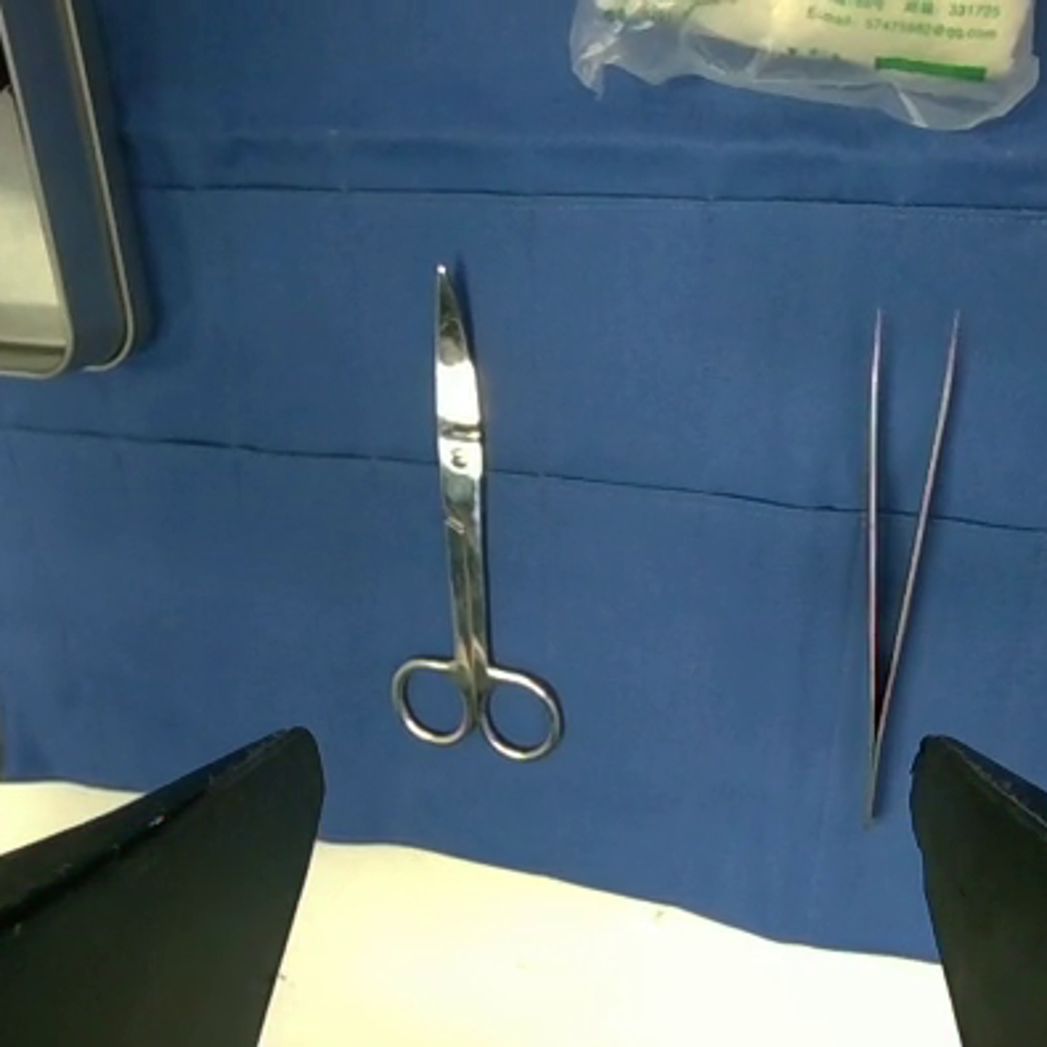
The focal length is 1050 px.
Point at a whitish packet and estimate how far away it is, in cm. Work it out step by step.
Location: (812, 41)
Opposite edges: (573, 64), (1037, 64)
Size in the image = 1037 − 573 = 464 px
Actual size ≈ 8.6 cm
Depth = focal length × actual size / size in the image = 1050 × 8.6 / 464 = 19.5 cm
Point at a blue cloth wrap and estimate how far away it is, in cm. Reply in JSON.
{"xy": [679, 584], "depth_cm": 26.6}
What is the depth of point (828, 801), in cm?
28.1
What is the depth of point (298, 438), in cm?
28.1
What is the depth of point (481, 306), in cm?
25.0
